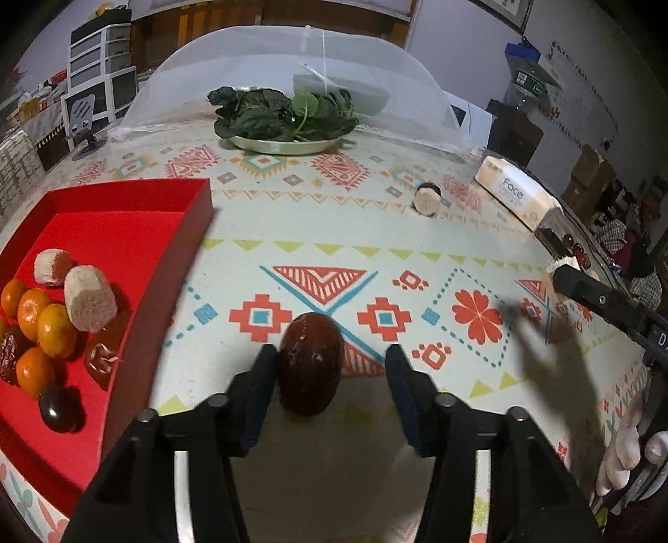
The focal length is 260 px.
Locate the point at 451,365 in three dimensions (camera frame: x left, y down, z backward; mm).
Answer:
(-78, 54, -149)

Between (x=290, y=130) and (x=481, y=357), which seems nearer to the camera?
(x=481, y=357)

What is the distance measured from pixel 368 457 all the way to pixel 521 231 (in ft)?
1.21

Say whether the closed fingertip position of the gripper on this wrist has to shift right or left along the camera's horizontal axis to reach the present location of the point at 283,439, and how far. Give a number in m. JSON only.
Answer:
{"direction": "left", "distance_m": 0.024}

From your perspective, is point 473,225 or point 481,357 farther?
point 473,225

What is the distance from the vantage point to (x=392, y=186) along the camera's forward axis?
280 mm

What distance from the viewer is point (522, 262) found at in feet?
0.81

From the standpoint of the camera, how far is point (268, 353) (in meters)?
0.11

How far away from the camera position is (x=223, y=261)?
16.8 centimetres

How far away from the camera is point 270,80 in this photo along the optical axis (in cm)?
39.3

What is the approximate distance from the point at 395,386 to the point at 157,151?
0.39 metres

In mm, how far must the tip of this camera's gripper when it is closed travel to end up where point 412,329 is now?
62

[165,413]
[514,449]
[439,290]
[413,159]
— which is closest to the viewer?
[514,449]

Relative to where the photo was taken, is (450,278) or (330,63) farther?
(330,63)

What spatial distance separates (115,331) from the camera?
11.3cm

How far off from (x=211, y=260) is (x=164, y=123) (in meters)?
0.37

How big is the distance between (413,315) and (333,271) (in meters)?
0.06

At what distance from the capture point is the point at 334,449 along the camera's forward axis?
10.8cm

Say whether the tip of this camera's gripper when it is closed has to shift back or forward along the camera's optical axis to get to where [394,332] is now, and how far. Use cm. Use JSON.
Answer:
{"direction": "forward", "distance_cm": 2.7}

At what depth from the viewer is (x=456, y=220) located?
0.26 metres

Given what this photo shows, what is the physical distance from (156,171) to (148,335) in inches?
9.07

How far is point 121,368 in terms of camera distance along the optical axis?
78mm

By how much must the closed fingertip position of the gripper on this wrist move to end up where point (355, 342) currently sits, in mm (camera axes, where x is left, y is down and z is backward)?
(-14, 0, -18)

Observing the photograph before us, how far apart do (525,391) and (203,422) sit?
0.21 meters

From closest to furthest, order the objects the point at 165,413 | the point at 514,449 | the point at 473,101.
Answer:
the point at 514,449, the point at 165,413, the point at 473,101

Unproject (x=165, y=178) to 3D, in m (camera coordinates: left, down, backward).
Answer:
(0.133, -0.083, -0.160)

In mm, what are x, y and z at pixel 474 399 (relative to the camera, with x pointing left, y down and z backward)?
(-92, 75, -135)
